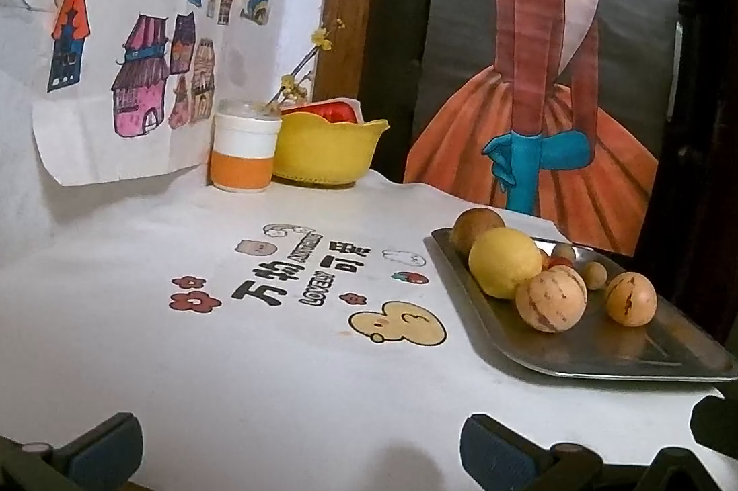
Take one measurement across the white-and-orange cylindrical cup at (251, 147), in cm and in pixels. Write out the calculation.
Actual size ≈ 7.7 cm
Edge pixels: (212, 144), (274, 150)
Size in the image = √((274 - 212)² + (150 - 144)²) = 62 px
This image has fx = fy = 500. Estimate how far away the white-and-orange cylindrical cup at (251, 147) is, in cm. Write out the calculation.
Depth = focal length · actual size / size in the image = 500 · 7.7 / 62 = 62.1 cm
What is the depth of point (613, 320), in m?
0.35
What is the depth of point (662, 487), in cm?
6.8
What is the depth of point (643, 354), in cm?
29.5
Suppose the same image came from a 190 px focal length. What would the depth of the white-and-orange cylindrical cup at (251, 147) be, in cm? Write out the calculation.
Depth = focal length · actual size / size in the image = 190 · 7.7 / 62 = 23.6 cm
